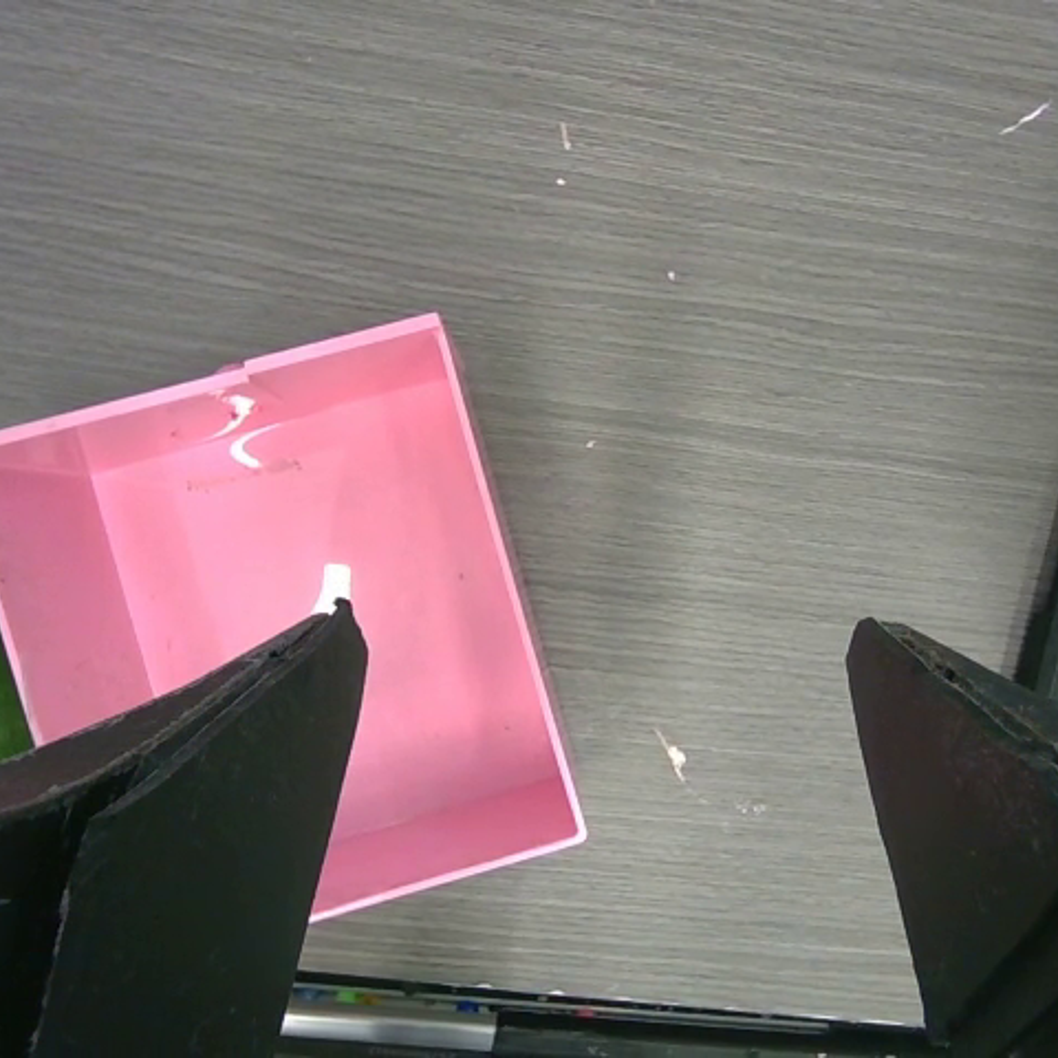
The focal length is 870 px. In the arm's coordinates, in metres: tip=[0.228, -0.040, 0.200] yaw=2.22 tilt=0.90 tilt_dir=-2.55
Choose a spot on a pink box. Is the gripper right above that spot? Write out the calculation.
Pink box: pixel (144, 662)
Spot straight below the gripper: (577, 592)
Gap right in the picture ≈ -0.162 m
Gap up in the picture ≈ -0.026 m
Picture right, in the arm's axes = (cos(yaw), sin(yaw)) = (cos(2.22), sin(2.22)) = (-0.605, 0.797)
Picture up, in the arm's axes = (-sin(yaw), cos(yaw)) = (-0.797, -0.605)
Move = gap right * picture right + gap up * picture up = -0.162 * (-0.605, 0.797) + (-0.026) * (-0.797, -0.605) = (0.119, -0.113) m
New position = tip + move = (0.228, -0.040) + (0.119, -0.113) = (0.347, -0.153) m
Distance to move = sqrt(0.119^2 + (-0.113)^2) = 0.164 m
Lined up (within 0.02 m)? 0.164 >= 0.02, so no
